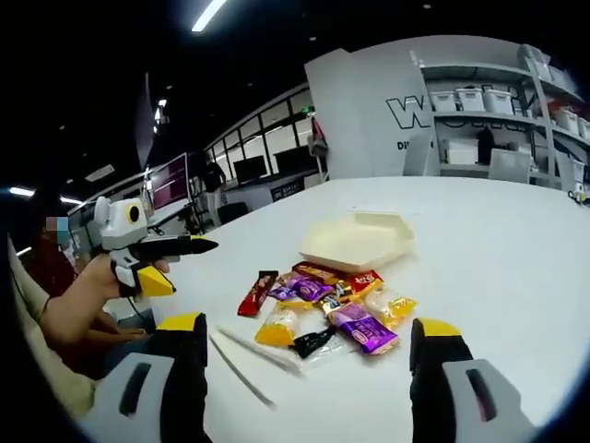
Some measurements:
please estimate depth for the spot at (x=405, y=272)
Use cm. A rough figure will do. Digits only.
26
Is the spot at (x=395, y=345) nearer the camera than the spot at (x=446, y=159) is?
yes
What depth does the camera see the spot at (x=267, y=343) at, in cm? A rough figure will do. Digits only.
19
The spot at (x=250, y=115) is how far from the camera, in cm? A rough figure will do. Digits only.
397
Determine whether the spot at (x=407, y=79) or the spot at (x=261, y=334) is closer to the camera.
spot at (x=261, y=334)
